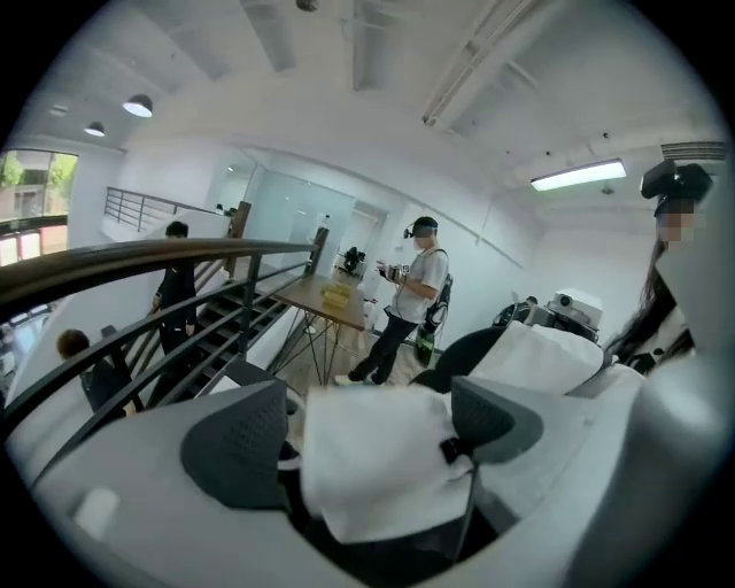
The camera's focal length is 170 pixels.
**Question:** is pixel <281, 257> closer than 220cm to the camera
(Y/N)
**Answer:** N

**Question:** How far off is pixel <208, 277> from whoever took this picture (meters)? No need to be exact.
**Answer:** 2.03m

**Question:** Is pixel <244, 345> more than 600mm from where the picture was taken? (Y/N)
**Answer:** Y

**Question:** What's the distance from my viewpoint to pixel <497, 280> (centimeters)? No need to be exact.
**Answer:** 263cm

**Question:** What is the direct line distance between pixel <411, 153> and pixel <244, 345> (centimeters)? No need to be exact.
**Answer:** 300cm

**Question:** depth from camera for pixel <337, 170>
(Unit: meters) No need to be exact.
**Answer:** 2.16m

